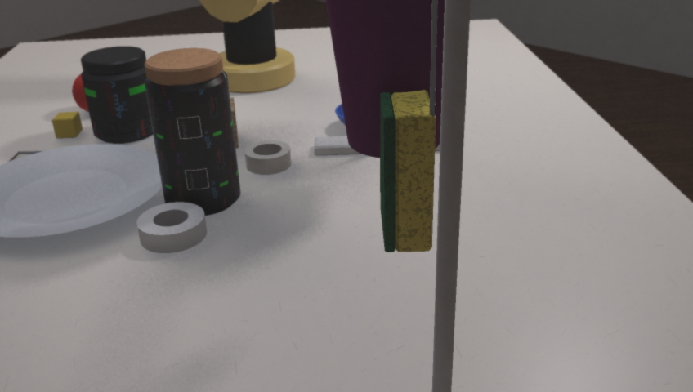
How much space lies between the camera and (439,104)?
1.392 ft

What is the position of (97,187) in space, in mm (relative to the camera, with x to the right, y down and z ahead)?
(-263, -9, 746)

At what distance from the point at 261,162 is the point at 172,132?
0.137 metres

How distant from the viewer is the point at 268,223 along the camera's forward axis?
675 millimetres

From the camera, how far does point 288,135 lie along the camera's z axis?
86.3cm

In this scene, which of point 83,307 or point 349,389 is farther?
point 83,307

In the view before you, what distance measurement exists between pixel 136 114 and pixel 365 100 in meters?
0.505

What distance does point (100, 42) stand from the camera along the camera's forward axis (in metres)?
1.277

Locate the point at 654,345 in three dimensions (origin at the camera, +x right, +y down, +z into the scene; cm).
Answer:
(21.9, 10.6, 50.4)

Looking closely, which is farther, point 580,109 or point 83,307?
point 580,109

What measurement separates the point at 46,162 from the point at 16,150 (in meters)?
0.089

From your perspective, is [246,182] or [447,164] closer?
[447,164]

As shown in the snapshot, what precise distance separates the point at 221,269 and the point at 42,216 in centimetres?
21.3

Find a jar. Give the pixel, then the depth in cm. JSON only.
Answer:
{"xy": [193, 128], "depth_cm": 64.3}

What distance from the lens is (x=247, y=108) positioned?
37.53 inches

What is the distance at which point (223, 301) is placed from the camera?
0.566m

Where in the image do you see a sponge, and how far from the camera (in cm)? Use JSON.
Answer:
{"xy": [407, 171], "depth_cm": 38.8}

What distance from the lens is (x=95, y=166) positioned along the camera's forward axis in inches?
31.04

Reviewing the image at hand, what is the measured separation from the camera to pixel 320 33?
1.279 meters
